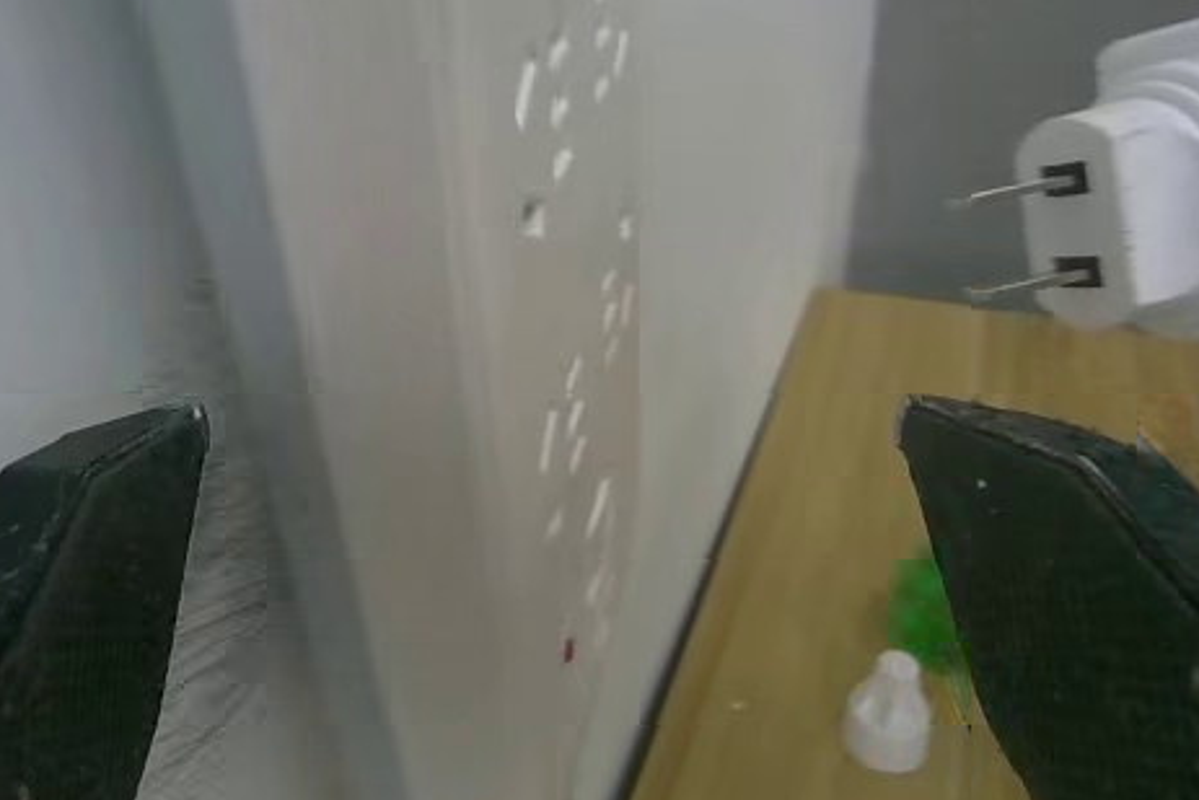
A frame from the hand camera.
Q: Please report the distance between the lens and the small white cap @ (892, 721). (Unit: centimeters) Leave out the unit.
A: 32.1
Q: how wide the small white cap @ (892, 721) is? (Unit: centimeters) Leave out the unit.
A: 2.5
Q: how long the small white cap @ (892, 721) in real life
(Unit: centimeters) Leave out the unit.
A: 3.9
